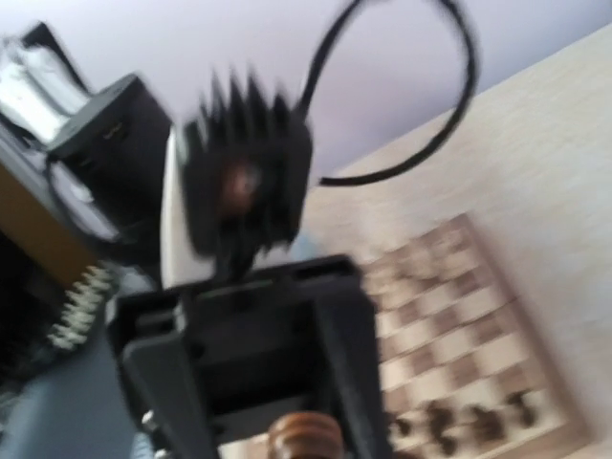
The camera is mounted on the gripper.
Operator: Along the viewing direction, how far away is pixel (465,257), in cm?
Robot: 46.4 cm
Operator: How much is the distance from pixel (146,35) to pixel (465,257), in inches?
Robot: 22.5 in
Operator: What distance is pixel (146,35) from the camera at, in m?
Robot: 0.709 m
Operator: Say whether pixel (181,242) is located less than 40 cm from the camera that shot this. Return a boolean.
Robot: True
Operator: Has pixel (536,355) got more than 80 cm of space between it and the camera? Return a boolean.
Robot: False
